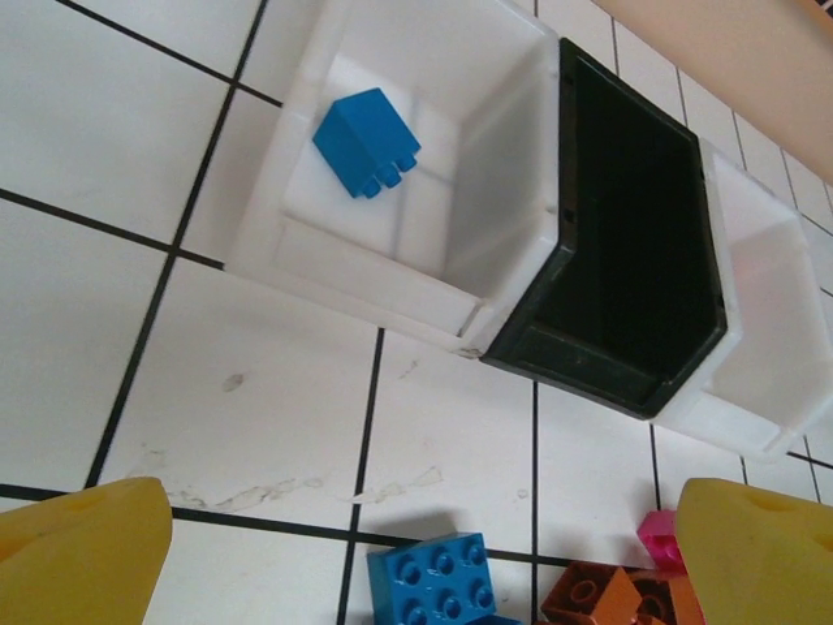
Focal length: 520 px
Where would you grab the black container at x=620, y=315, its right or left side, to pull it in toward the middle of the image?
left
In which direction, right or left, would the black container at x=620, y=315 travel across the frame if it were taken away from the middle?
right
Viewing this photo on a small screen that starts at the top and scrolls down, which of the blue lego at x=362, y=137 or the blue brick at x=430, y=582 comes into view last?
the blue brick
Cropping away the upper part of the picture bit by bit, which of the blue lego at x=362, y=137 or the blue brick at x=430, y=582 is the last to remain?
the blue brick
